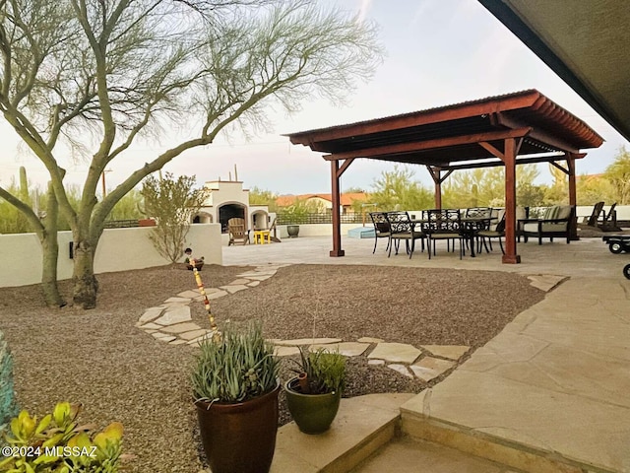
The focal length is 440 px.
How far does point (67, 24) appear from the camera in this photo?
16.5 ft

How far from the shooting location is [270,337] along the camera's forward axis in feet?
11.1

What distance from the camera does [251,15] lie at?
18.9ft

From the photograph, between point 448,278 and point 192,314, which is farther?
point 448,278

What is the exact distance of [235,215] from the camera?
17984mm

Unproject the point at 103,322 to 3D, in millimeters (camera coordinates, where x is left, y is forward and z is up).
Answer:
(1946, 4012, -794)

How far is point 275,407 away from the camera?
1573 millimetres

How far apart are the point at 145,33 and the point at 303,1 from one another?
6.98 ft

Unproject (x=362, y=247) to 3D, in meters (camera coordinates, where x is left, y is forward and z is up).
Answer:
(-1.15, 10.47, -0.27)

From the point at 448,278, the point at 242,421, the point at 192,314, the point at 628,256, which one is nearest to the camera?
the point at 242,421

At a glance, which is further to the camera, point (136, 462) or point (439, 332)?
point (439, 332)

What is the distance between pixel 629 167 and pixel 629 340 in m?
15.2

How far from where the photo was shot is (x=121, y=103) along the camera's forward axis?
6391 mm

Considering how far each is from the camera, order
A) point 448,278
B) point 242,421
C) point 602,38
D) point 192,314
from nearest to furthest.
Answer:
point 242,421 → point 602,38 → point 192,314 → point 448,278

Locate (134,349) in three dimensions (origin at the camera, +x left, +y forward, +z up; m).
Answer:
(1.28, 3.08, -0.80)

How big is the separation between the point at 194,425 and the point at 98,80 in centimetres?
434

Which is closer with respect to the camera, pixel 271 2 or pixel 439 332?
pixel 439 332

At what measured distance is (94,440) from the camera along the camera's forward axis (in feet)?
3.35

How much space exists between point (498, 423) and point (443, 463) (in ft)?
0.97

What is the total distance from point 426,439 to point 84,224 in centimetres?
452

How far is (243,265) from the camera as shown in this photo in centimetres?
764

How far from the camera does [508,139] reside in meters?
6.61

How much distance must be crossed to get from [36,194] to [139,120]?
4672mm
